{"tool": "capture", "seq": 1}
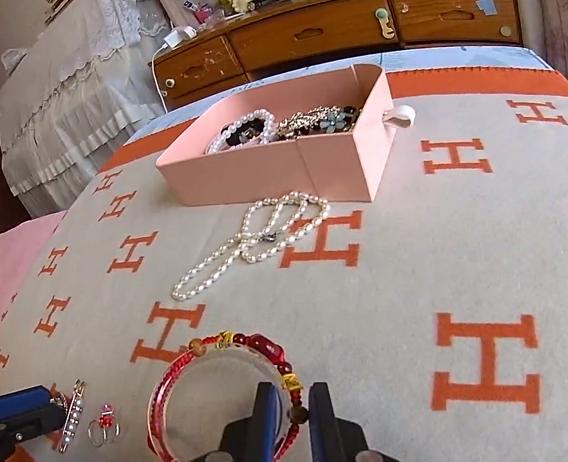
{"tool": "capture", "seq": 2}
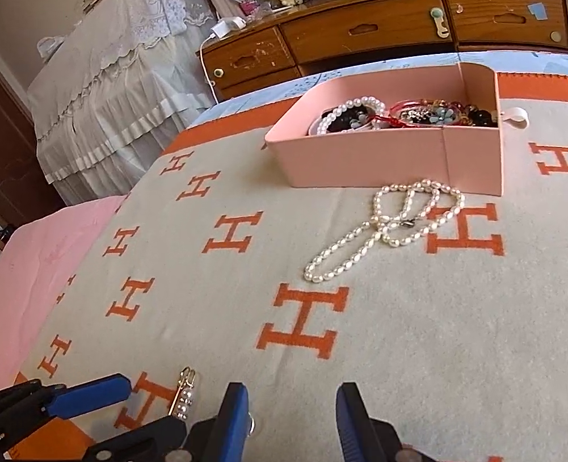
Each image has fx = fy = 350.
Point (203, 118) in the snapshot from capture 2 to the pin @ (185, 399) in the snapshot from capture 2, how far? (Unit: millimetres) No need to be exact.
approx. 512 mm
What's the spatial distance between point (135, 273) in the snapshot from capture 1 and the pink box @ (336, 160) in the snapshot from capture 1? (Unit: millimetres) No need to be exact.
approx. 173 mm
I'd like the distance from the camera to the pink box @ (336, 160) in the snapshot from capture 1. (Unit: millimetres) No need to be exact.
approx. 198 mm
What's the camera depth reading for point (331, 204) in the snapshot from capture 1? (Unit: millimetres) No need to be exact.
approx. 223 mm
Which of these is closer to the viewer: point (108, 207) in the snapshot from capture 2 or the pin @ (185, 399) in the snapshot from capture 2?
the pin @ (185, 399) in the snapshot from capture 2
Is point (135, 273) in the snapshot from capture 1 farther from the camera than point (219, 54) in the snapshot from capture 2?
no
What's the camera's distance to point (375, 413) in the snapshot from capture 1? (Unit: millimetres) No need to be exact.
approx. 119 mm
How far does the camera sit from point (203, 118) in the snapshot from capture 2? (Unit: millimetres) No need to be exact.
approx. 585 mm
